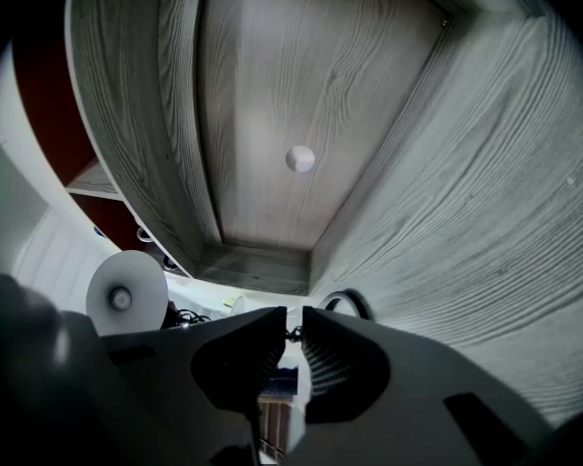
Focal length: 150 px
Prompt: Is the point at column 260, row 225 nearer to the point the photo was taken from than the point at column 318, row 106? Write 1 for yes and 0 for no.
Response: 0

Prompt: Which one is more in the foreground, the point at column 368, row 182 or the point at column 293, row 185? Reply in plain English.
Response: The nearer to the camera, of the point at column 368, row 182 and the point at column 293, row 185, is the point at column 368, row 182.

Prompt: How much distance lies between the point at column 368, row 182 and the point at column 293, row 185, point to point? Measure in cm. Reply in plain English.
Response: A straight line from the point at column 368, row 182 to the point at column 293, row 185 would be 13.6 cm long.

Prompt: how far apart the point at column 260, row 225 and the point at column 356, row 257
Measure in cm. Reply in plain English.
Response: The real-world distance between the point at column 260, row 225 and the point at column 356, row 257 is approximately 24.9 cm.

Prompt: In this picture, how far from the camera is the point at column 185, row 187? Measure in cm. Reply in plain English.
Response: The distance from the camera to the point at column 185, row 187 is 27.6 cm.

Prompt: What is the true 3D distance from the point at column 318, row 106 to the point at column 319, row 229? Measure in cm. Reply in plain English.
Response: Measured point to point, the point at column 318, row 106 and the point at column 319, row 229 are 26.7 cm apart.

Prompt: Please tell me whether the point at column 319, row 229 or the point at column 356, row 257 is farther from the camera. Reply in plain English.
Response: Depth comparison of the point at column 319, row 229 and the point at column 356, row 257: the farther is the point at column 319, row 229.

